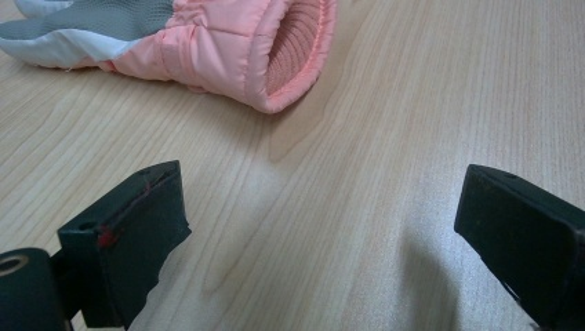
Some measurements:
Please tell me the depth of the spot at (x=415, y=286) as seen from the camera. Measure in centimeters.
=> 10.3 cm
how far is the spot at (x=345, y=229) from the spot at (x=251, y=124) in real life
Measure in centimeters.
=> 6.8 cm
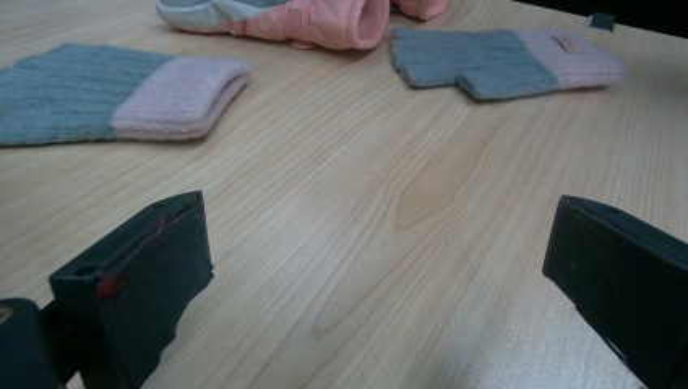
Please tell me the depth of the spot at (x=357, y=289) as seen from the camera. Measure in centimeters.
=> 13.6 cm
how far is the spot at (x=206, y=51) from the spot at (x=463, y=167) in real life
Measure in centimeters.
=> 22.0 cm
